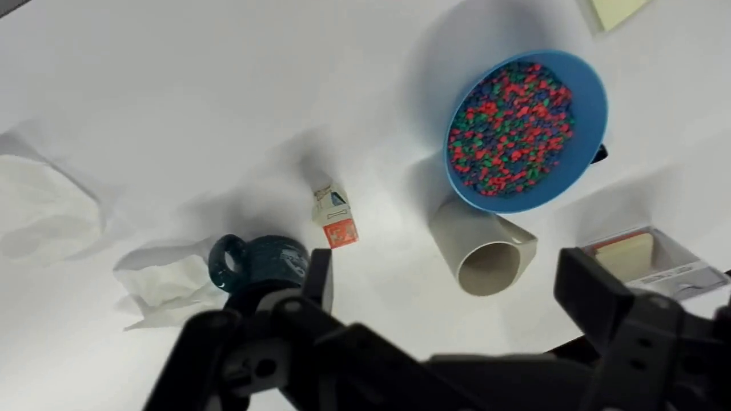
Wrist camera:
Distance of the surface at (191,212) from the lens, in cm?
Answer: I'd estimate 48.0 centimetres.
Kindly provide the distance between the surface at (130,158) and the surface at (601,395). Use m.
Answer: Around 0.472 metres.
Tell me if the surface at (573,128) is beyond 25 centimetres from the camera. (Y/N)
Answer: Y
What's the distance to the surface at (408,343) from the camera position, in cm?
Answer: Close to 65.7 centimetres.
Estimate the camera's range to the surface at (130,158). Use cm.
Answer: It's about 43.7 centimetres away.
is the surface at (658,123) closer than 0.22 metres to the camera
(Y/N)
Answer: N
